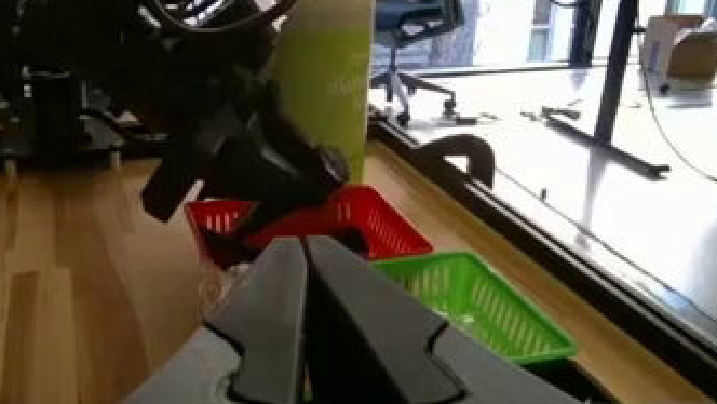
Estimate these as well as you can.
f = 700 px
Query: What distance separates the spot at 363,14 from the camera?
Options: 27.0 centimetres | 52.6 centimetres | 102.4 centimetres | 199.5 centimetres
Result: 52.6 centimetres
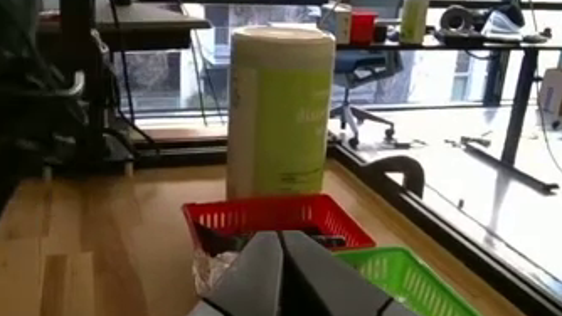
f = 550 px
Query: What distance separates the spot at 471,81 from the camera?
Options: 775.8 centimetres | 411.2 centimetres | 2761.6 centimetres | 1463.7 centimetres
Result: 411.2 centimetres
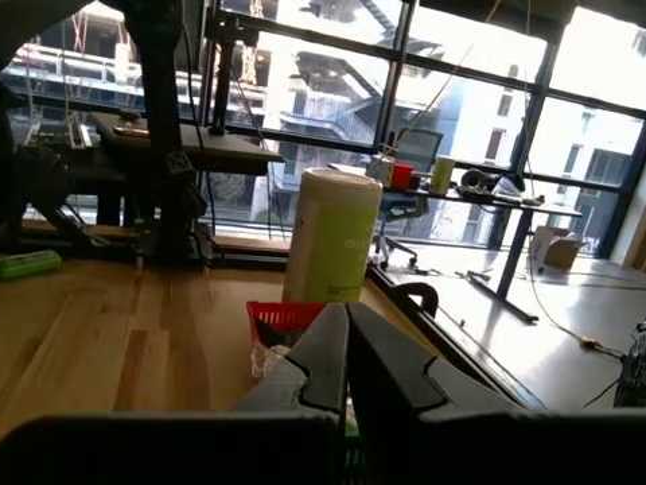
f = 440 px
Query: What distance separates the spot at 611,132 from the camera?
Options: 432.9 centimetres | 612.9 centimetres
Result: 432.9 centimetres
